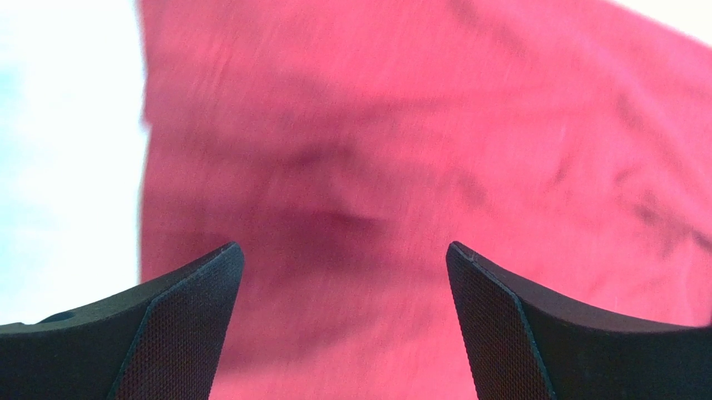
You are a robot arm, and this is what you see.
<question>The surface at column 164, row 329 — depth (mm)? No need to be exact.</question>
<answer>89</answer>
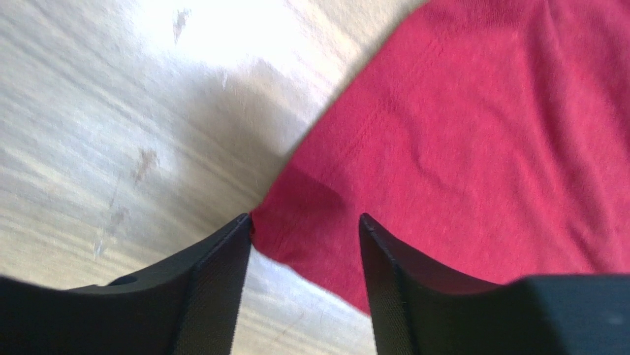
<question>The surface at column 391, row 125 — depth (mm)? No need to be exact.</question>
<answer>158</answer>
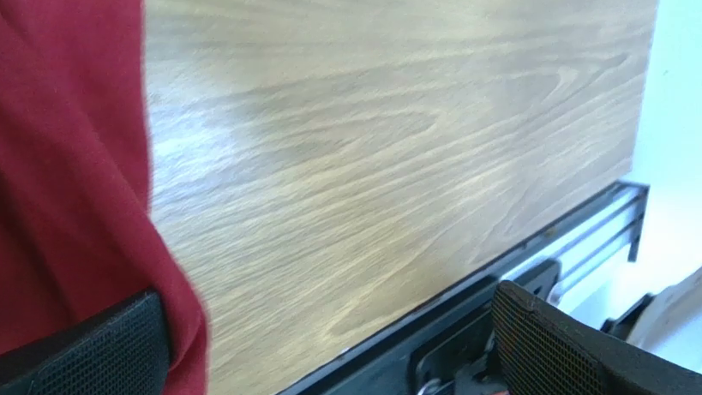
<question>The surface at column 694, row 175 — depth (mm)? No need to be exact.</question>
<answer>578</answer>
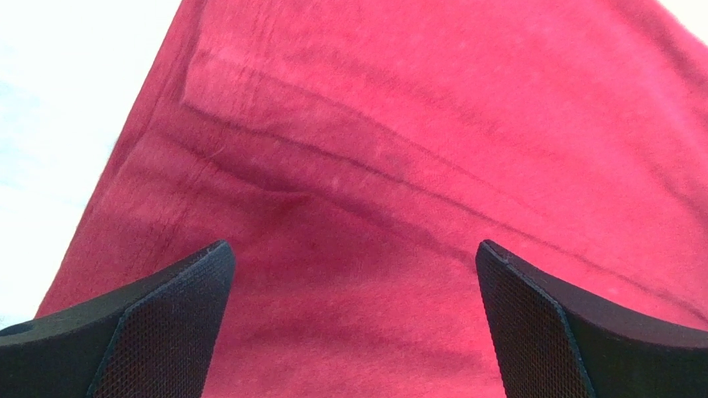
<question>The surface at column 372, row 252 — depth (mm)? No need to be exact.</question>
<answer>191</answer>
